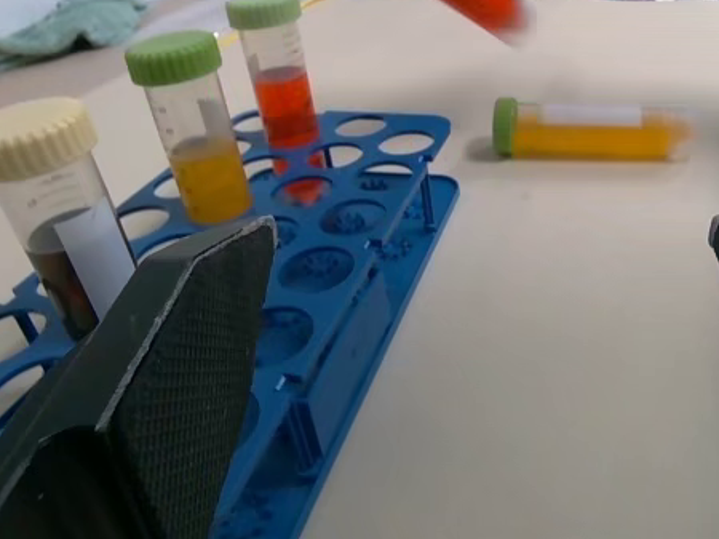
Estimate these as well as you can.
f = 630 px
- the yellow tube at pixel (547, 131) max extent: 0.11 m
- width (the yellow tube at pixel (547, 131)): 0.03 m
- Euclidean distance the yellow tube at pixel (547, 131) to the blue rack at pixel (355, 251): 0.18 m
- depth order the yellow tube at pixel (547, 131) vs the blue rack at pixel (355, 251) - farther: the yellow tube
